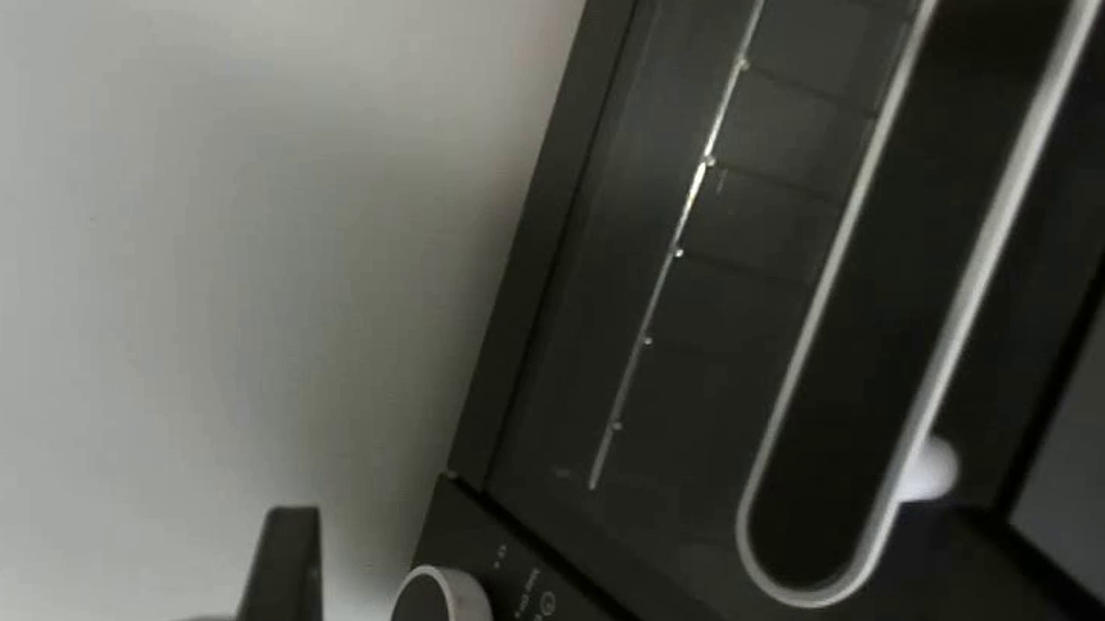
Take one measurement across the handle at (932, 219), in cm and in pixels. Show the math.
True size ≈ 2.5 cm
Edges: (854, 191), (1004, 245)
Size in the image = √((1004 - 854)² + (245 - 191)²) = 159 px
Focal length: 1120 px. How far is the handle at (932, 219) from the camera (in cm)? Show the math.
Distance = focal length · true size / size in the image = 1120 · 2.5 / 159 = 17.6 cm
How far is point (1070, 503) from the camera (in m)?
0.193
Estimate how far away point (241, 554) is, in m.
0.379
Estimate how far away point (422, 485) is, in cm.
39.0
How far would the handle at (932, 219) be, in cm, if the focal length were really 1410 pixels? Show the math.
Distance = focal length · true size / size in the image = 1410 · 2.5 / 159 = 22.2 cm
